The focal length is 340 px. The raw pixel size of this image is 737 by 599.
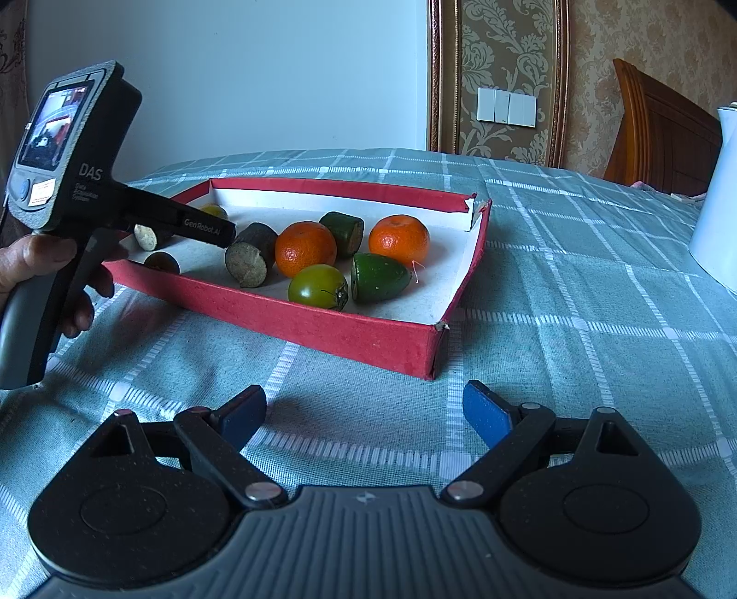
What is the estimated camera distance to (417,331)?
153 millimetres

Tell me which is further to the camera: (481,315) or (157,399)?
(481,315)

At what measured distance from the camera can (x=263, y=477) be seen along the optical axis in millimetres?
61

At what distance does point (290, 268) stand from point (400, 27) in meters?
0.821

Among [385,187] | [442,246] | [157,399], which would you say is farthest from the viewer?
[385,187]

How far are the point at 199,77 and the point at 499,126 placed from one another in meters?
0.807

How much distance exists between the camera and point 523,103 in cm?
72.4

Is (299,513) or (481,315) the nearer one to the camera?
(299,513)

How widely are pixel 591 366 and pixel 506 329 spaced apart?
0.196ft

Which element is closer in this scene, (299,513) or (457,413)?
(299,513)

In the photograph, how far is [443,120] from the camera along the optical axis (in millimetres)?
748

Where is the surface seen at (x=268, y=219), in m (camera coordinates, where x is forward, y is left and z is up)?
(0.336, 0.099, 0.089)

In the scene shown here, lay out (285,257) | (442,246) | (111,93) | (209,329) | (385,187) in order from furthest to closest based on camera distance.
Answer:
(385,187) > (442,246) > (285,257) > (209,329) > (111,93)

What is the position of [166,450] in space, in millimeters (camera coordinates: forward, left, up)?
(79, 55, -40)

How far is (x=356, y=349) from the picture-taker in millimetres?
174

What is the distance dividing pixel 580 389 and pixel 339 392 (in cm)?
13.1

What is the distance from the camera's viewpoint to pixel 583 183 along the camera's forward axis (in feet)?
1.602

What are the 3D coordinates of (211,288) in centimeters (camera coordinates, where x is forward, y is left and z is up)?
(18.3, 8.8, 1.0)

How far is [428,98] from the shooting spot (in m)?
0.717

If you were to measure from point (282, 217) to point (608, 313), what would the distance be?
310 mm

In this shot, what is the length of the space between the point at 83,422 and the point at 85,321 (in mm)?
61

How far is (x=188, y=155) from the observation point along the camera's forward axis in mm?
810

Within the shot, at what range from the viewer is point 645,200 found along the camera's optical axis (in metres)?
0.474
